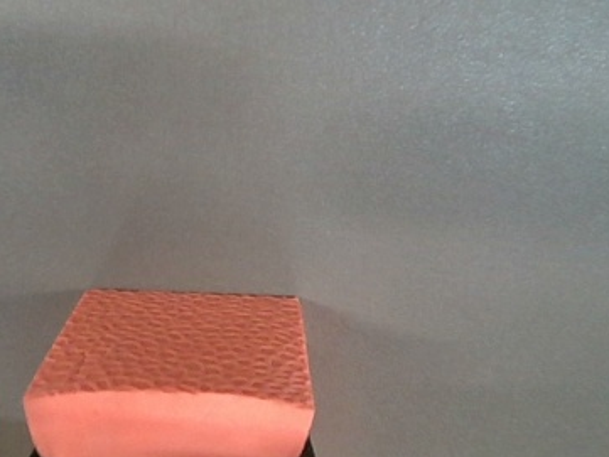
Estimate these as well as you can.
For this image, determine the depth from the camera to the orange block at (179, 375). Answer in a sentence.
The z-distance from the camera to the orange block at (179, 375) is 13.3 cm.

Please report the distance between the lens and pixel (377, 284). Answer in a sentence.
From where the picture was taken, pixel (377, 284) is about 18.9 cm away.

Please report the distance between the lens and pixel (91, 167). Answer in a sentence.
The distance between the lens and pixel (91, 167) is 17.2 cm.

